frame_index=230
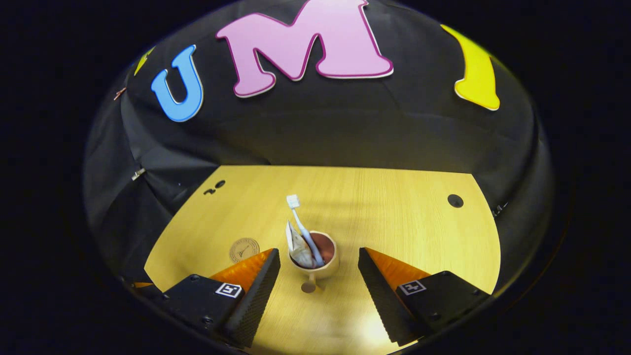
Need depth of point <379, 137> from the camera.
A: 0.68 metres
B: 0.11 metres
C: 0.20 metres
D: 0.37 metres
D: 0.37 metres
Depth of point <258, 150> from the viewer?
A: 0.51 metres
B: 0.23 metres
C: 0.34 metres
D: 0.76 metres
A: 0.51 metres
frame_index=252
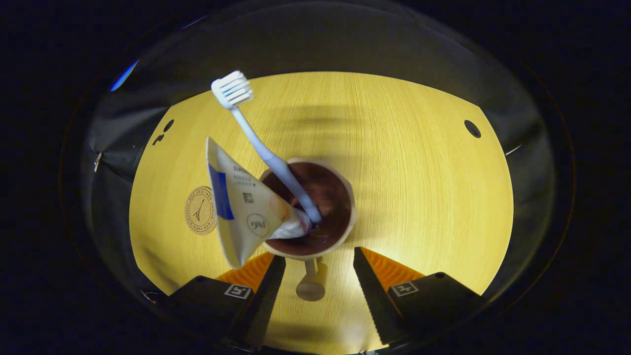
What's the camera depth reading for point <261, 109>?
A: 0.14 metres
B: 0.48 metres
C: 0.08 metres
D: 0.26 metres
D: 0.26 metres
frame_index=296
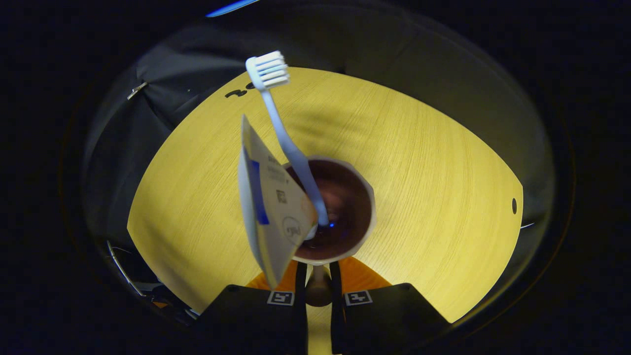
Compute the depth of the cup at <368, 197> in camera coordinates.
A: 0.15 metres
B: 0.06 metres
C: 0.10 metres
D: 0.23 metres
C: 0.10 metres
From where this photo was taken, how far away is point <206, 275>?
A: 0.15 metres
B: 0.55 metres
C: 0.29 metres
A: 0.15 metres
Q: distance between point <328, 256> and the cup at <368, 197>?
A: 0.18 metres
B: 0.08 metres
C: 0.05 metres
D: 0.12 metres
C: 0.05 metres
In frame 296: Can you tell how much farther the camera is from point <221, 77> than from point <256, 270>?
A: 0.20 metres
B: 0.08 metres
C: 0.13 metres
A: 0.20 metres
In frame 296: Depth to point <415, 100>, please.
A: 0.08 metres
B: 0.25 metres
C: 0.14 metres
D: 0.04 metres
B: 0.25 metres
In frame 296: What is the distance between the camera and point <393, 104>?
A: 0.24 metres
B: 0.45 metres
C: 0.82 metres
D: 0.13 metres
A: 0.24 metres
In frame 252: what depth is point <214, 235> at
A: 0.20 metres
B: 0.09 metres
A: 0.20 metres
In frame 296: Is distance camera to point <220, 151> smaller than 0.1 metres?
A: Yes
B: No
B: No
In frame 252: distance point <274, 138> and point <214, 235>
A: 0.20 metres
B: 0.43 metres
A: 0.20 metres
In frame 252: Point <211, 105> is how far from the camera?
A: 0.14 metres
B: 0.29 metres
B: 0.29 metres
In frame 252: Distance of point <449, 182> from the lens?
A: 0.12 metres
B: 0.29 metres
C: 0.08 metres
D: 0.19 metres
D: 0.19 metres
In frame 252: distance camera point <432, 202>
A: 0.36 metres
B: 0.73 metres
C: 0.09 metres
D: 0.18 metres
D: 0.18 metres
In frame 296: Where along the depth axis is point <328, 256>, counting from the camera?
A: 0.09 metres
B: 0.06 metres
A: 0.09 metres
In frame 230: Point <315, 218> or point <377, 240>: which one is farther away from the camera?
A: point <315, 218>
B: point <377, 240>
A: point <315, 218>
